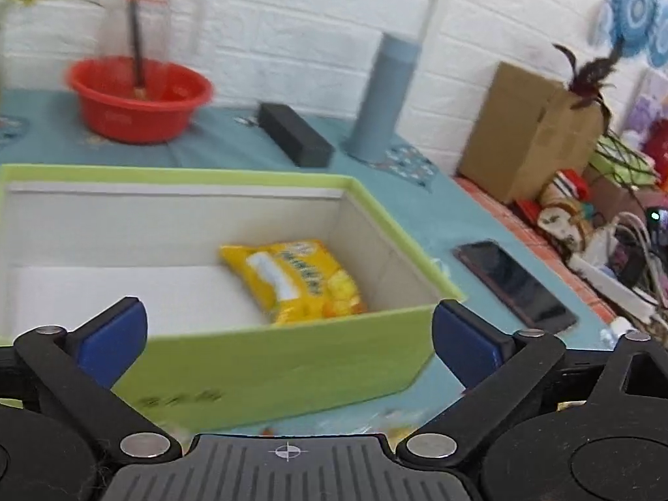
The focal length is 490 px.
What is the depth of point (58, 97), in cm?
61.0
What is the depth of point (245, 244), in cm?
40.0
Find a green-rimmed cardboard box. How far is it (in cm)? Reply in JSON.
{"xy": [72, 241], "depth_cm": 33.7}
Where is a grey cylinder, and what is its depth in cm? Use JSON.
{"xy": [368, 141], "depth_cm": 68.1}
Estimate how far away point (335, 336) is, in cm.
25.4
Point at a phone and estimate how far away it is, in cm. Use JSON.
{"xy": [492, 265], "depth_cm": 50.8}
